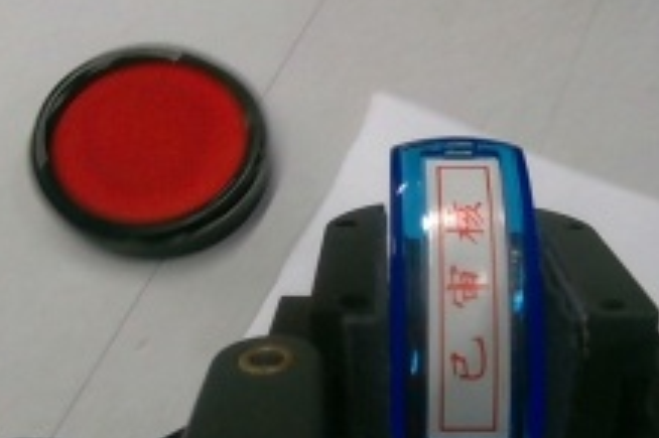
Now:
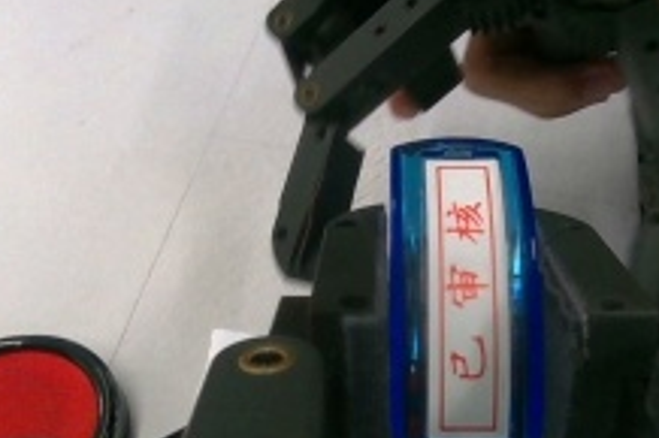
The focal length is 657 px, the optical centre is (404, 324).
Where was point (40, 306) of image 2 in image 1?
[193, 28]
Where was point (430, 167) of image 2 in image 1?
moved
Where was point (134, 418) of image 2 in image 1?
[276, 169]
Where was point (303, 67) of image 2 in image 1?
out of view
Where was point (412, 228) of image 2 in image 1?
moved
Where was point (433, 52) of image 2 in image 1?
moved
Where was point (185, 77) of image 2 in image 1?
out of view
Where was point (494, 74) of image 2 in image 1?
out of view
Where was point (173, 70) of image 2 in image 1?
out of view
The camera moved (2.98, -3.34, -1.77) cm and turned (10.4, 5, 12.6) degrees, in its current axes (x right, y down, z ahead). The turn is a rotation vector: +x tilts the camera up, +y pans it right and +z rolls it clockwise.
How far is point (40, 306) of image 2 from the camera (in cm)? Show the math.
In image 1: (193, 28)
Lens distortion: small
Corrected for the turn = (193, 28) rotated by (-10.4, -5, -12.6) degrees = (96, 210)
Shift in y = 210 - 306 = -96 px
Pixels from centre = 210 - 324 = -114 px
Depth = (focal length * move down - pixels from centre * move ahead) / shift = (657 * (-3.34) - (-114) * (-1.77)) / (-96) = (-2194.38 - 201.78) / (-96) = -2396.16 / (-96) = 25.0 cm
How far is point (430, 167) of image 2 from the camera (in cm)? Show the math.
In image 1: it moved, so can't triangulate
Depth: about 11.2 cm
